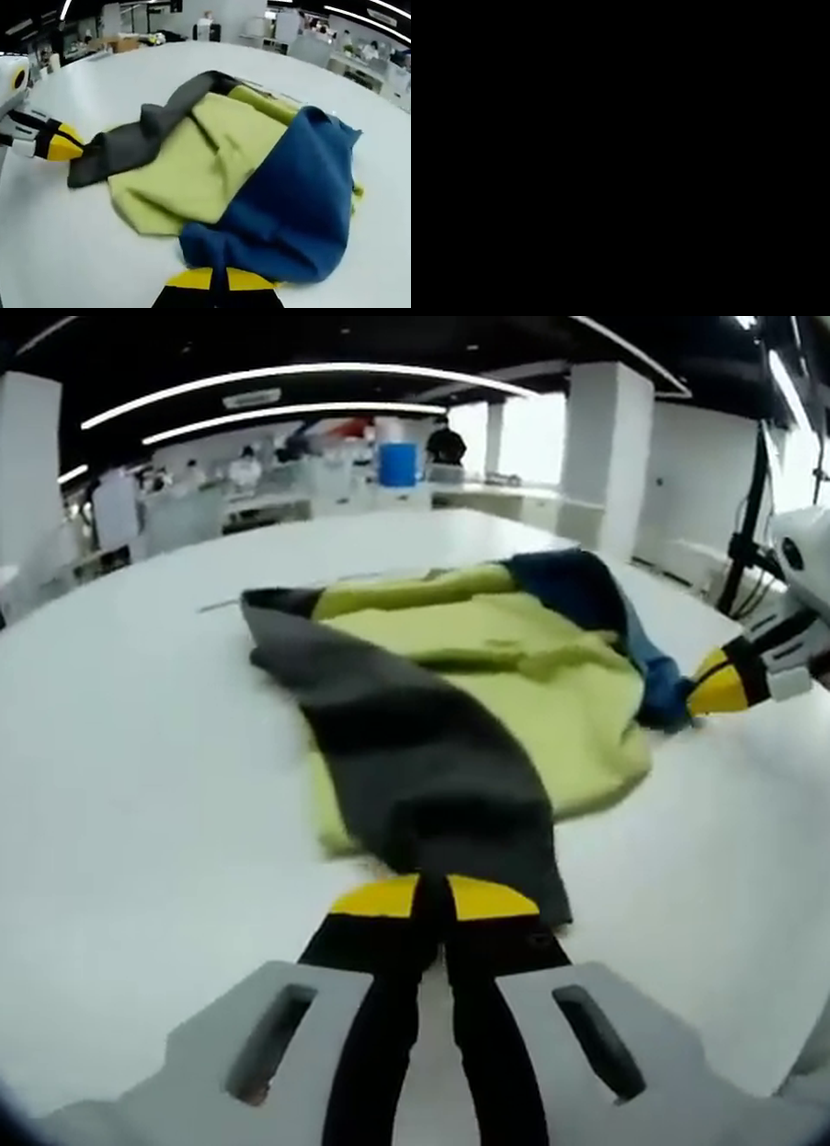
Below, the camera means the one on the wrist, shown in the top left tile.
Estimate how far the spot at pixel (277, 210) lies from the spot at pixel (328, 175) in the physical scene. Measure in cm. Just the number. 4.7
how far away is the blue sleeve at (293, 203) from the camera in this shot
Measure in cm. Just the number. 12.3
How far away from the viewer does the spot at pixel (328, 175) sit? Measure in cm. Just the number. 12.1
